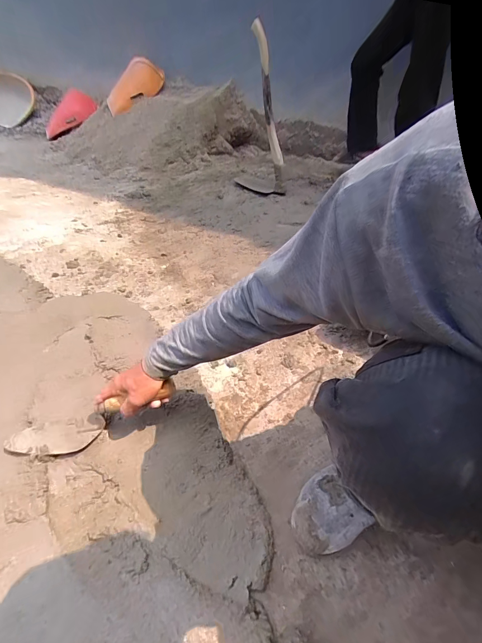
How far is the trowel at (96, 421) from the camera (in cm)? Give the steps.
Opposite edges: (4, 450), (175, 388)
True size: about 31.5 cm
Apparent size = sqrt((175 - 4)^2 + (450 - 388)^2) = 182 px
Focal length: about 320 px
Depth = focal length * true size / apparent size = 320 * 31.5 / 182 = 55.4 cm
